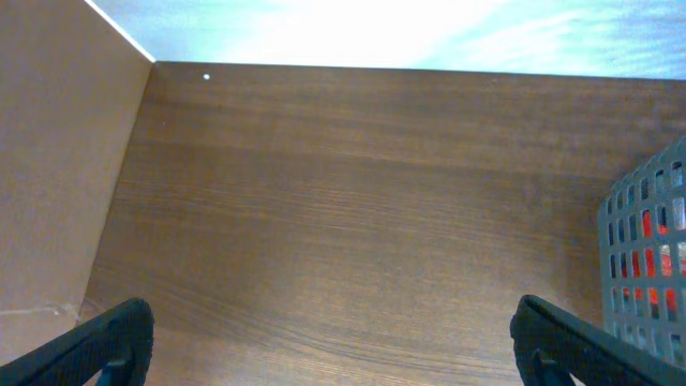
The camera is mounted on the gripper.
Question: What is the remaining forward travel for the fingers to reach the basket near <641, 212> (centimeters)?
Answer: The fingertips would come level with the basket near <641, 212> after a forward move of 23.5 cm.

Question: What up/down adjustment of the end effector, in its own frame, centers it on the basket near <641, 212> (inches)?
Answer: The gripper's vertical error to the basket near <641, 212>, expressed in its own frame, is 3.9 in down.

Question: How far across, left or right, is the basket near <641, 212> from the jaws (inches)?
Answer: I need to move sideways to line up with the basket near <641, 212>, and the move is 11.8 in right.

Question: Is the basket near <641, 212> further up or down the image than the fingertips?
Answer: In the image, the basket near <641, 212> appears further up.

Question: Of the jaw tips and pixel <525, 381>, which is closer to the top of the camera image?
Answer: The jaw tips are nearer the top of the camera image than pixel <525, 381>.

